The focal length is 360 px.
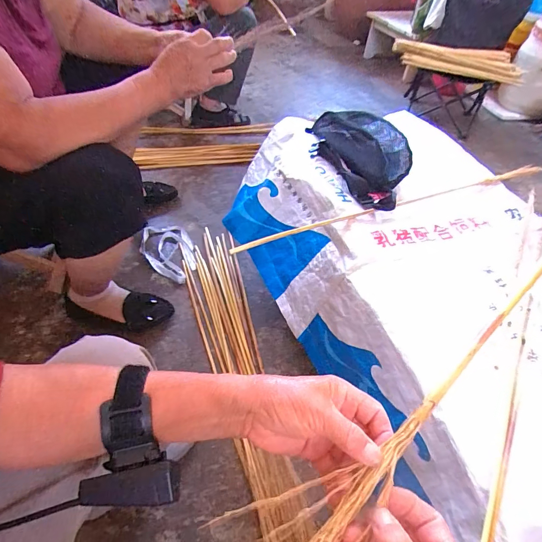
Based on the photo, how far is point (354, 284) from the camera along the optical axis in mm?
599

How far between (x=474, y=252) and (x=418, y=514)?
20.52 inches

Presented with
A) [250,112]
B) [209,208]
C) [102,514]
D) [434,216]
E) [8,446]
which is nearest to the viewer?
[8,446]

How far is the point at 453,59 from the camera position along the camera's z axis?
1.32 meters

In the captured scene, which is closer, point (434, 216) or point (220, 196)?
point (434, 216)

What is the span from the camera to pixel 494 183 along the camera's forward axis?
77.2 cm

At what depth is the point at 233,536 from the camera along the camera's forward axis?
0.58 metres

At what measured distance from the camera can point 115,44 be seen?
2.544 feet

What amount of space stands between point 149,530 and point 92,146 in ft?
2.00

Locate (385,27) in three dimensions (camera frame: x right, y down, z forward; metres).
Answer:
(0.548, -1.160, 1.699)

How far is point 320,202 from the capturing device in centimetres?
72.5

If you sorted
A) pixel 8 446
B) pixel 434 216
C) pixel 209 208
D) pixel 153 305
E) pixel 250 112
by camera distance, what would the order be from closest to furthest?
pixel 8 446 < pixel 434 216 < pixel 153 305 < pixel 209 208 < pixel 250 112

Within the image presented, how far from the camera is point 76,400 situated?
0.27 m

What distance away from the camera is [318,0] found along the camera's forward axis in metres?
1.89

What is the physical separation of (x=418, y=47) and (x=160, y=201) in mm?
1102

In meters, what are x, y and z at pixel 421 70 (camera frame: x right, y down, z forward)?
(0.597, -0.795, 1.411)

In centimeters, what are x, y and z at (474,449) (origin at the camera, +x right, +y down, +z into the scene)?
(24.5, 21.5, 42.9)

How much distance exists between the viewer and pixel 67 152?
1.680 ft

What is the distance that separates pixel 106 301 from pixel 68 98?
44.0 cm

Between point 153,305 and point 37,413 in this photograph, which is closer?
point 37,413

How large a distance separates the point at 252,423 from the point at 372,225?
48.6 cm

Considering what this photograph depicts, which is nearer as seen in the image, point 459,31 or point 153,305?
point 153,305

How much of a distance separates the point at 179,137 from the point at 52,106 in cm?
96.4
